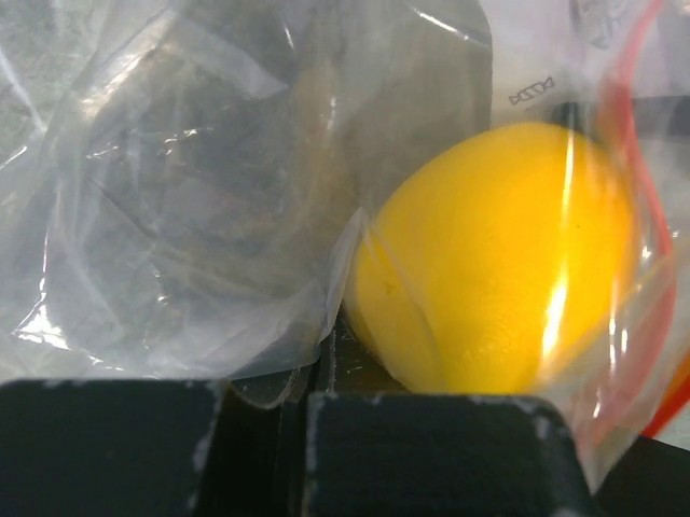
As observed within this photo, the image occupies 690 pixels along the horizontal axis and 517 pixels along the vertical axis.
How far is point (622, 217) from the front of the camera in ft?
0.33

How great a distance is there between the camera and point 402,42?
4.57 inches

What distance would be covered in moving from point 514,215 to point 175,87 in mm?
93

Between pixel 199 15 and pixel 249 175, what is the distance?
0.04 metres

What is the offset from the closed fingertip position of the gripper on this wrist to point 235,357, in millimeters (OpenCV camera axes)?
(-34, 17, 5)

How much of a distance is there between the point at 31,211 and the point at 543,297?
0.452ft

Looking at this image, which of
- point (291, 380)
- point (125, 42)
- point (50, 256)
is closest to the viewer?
point (291, 380)

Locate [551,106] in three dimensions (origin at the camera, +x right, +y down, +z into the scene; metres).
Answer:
(0.064, -0.048, 0.129)

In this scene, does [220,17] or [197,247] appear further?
[197,247]

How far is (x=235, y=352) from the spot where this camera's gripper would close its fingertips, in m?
0.04

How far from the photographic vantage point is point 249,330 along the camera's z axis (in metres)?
0.15

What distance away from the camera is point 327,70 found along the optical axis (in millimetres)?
116

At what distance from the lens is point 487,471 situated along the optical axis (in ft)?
0.10

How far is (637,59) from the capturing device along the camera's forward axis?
5.02 inches

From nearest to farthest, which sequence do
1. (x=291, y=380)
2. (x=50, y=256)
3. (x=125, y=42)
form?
(x=291, y=380) < (x=125, y=42) < (x=50, y=256)

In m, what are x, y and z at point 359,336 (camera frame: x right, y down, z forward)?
(0.005, 0.022, 0.122)

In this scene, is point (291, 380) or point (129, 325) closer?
point (291, 380)

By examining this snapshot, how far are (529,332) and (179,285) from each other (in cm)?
10.5

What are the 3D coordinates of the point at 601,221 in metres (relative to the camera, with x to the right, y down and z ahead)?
(0.061, -0.009, 0.099)

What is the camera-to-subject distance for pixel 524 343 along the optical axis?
0.10 metres

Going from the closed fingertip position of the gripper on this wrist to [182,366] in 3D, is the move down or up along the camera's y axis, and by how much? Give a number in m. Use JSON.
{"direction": "down", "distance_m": 0.020}

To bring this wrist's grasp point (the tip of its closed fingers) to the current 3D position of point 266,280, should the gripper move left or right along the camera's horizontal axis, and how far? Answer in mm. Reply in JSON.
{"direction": "left", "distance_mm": 20}

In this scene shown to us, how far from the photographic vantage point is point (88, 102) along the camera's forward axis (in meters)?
0.11

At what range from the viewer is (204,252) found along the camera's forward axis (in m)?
0.13

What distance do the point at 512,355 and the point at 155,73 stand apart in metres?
0.11

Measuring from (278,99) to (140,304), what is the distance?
7.9 centimetres

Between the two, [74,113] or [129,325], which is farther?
[129,325]
